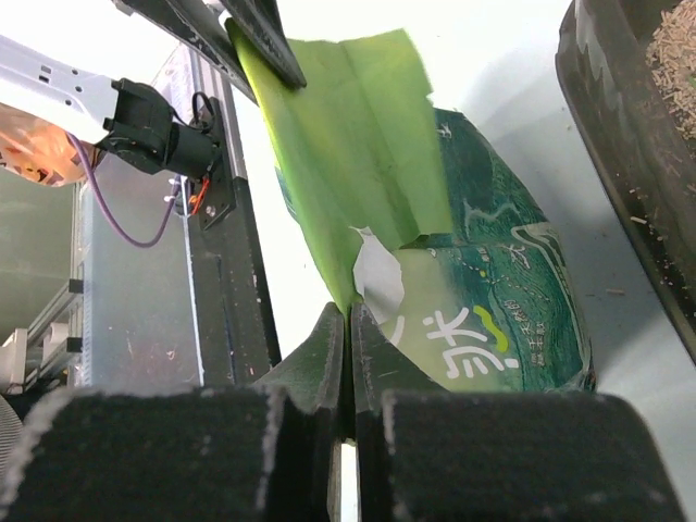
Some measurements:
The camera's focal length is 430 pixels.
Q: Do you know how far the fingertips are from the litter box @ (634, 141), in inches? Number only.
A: 5.7
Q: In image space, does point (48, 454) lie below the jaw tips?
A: yes
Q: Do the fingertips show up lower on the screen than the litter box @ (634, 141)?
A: yes
